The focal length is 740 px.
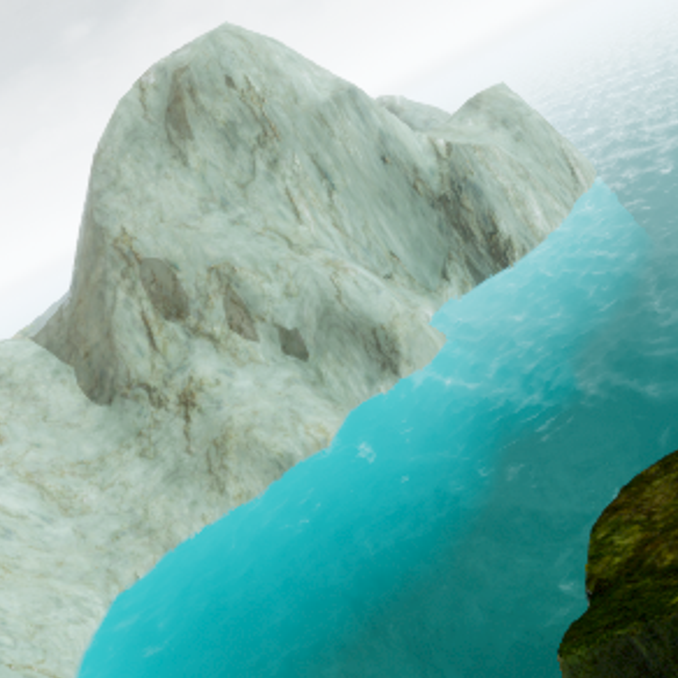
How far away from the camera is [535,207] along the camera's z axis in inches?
1384

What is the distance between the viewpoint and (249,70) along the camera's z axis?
32.6 meters

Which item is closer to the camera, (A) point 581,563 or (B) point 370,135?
(A) point 581,563

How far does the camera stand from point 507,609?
21054 millimetres

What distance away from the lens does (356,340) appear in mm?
27155

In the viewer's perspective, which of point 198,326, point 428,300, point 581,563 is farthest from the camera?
point 428,300

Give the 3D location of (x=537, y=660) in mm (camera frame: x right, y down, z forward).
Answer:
(5627, 9064, 19608)

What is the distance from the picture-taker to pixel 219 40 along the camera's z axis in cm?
3256

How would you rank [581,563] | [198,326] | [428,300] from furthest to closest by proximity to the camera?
1. [428,300]
2. [198,326]
3. [581,563]

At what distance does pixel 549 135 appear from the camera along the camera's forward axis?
39379 mm

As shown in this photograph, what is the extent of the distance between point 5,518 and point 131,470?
4.20 meters

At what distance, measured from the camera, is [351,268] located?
96.0 ft

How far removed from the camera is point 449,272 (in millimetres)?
33060

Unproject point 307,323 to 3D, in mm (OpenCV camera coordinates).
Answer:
(-1099, -378, 27391)

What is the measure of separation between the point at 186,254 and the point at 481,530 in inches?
582

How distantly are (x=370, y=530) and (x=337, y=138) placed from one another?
56.7 ft

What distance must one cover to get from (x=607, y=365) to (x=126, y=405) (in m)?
20.4

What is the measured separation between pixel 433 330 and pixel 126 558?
13.6m

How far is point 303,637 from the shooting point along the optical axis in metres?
20.9

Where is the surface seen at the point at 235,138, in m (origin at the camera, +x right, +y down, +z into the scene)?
(-4.06, -7.68, 31.56)

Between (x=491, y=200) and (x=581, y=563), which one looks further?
(x=491, y=200)

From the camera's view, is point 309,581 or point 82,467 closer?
point 309,581

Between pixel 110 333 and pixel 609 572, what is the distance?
2423 centimetres
